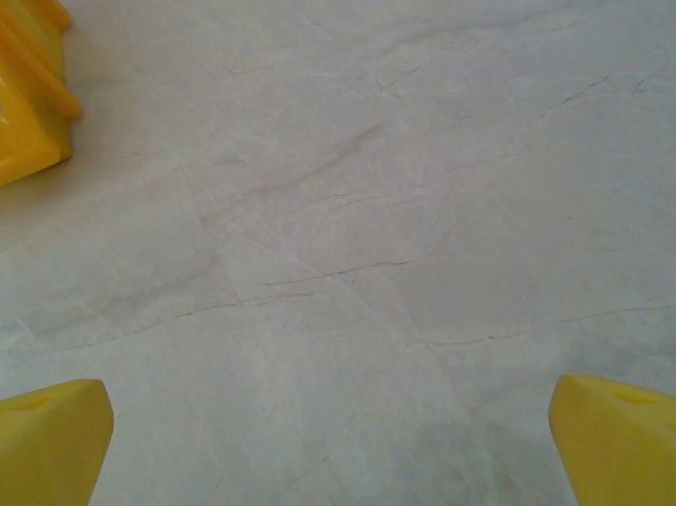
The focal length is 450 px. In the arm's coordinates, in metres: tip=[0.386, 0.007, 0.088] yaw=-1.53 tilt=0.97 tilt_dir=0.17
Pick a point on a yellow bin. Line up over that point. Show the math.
Yellow bin: pixel (16, 91)
Going straight down, the gripper lands at: (368, 431)
Error right in the picture ≈ -0.145 m
Error up in the picture ≈ 0.139 m
Picture right, in the arm's axes = (cos(yaw), sin(yaw)) = (cos(-1.53), sin(-1.53)) = (0.041, -0.999)
Picture up, in the arm's axes = (-sin(yaw), cos(yaw)) = (0.999, 0.041)
Move = error right × picture right + error up × picture up = -0.145 × (0.041, -0.999) + 0.139 × (0.999, 0.041) = (0.133, 0.151) m
New position = tip + move = (0.386, 0.007) + (0.133, 0.151) = (0.519, 0.158) m
Distance to move = √(0.133² + 0.151²) = 0.201 m
Lined up before the move (within 0.02 m)? 0.201 ≥ 0.02, so no
